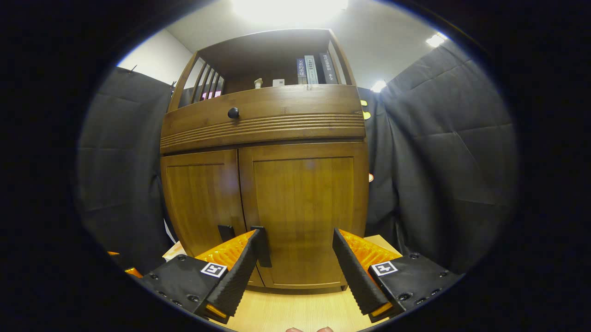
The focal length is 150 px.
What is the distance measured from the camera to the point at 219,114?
0.842ft

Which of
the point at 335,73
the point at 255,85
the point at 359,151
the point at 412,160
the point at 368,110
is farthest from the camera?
the point at 368,110

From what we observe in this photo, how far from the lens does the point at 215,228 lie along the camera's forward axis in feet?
0.92

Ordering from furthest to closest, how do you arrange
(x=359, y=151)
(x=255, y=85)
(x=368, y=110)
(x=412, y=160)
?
(x=368, y=110) > (x=412, y=160) > (x=255, y=85) > (x=359, y=151)

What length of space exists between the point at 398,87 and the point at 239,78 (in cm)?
97.3

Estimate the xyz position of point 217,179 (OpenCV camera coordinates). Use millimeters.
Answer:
(-159, 22, 270)

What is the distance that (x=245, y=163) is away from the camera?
266mm

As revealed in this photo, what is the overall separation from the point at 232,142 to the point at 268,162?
8.3 centimetres

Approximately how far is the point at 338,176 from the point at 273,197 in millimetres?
128

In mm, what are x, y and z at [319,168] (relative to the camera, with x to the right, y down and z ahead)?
(40, -3, 260)

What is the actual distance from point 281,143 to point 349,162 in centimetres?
12.9

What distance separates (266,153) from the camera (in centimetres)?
26.4

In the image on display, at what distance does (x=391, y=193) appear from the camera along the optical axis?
820 millimetres

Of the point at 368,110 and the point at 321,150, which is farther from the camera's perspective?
the point at 368,110

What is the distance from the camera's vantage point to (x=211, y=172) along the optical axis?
269 mm

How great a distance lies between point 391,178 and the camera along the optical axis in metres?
0.84

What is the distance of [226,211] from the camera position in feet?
0.90

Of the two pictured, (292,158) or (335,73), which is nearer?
(292,158)

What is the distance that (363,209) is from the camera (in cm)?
25.6

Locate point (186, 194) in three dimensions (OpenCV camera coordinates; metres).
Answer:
(-0.259, 0.066, 0.276)

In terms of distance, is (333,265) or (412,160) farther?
(412,160)

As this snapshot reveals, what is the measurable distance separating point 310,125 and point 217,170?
0.681 feet

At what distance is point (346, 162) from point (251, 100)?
22.9 cm
